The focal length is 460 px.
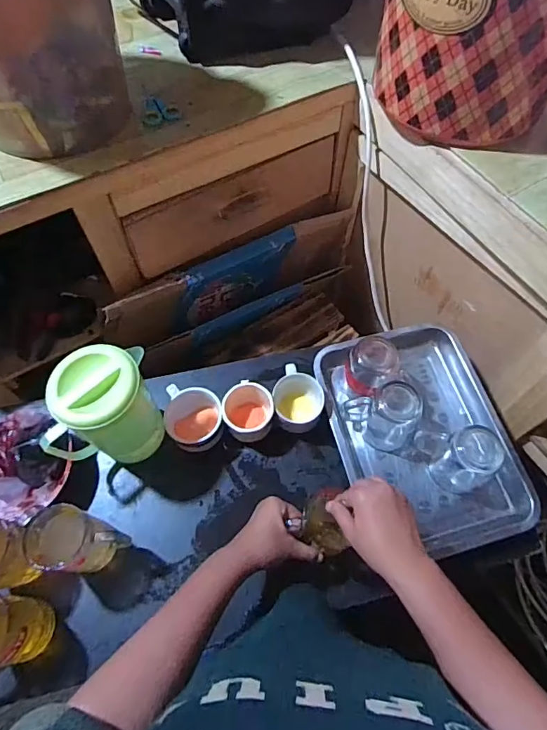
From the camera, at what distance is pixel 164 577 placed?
2.281 feet

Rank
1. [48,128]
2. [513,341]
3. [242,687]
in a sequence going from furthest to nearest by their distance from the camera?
[513,341] > [48,128] > [242,687]

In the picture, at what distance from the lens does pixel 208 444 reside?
742 millimetres

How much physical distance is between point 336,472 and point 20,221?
0.586 meters

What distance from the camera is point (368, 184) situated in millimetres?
825

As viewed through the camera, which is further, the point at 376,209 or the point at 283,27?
the point at 376,209

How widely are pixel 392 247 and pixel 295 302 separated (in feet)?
0.768

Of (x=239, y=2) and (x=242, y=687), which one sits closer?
(x=242, y=687)

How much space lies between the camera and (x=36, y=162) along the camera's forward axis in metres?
0.628

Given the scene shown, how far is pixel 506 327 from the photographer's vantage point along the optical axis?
75.1cm

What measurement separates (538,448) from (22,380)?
0.945m

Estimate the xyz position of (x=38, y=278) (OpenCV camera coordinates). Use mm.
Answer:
(-432, -165, 861)

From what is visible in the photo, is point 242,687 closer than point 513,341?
Yes

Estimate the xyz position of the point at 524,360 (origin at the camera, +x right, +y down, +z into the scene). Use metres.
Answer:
(0.422, -0.012, 0.754)

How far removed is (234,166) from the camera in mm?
733

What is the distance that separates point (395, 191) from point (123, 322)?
1.863 ft

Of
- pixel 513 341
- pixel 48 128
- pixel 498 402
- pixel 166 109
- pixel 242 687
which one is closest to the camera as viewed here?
pixel 242 687

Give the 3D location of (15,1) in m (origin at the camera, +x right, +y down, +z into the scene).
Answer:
(-0.282, -0.397, 0.474)

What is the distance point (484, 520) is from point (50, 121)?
2.744 feet

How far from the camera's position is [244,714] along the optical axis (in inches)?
11.22

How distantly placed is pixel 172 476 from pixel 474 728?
1.718 ft

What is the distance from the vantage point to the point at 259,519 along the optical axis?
59.6 cm

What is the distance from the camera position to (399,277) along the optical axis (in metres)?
0.941
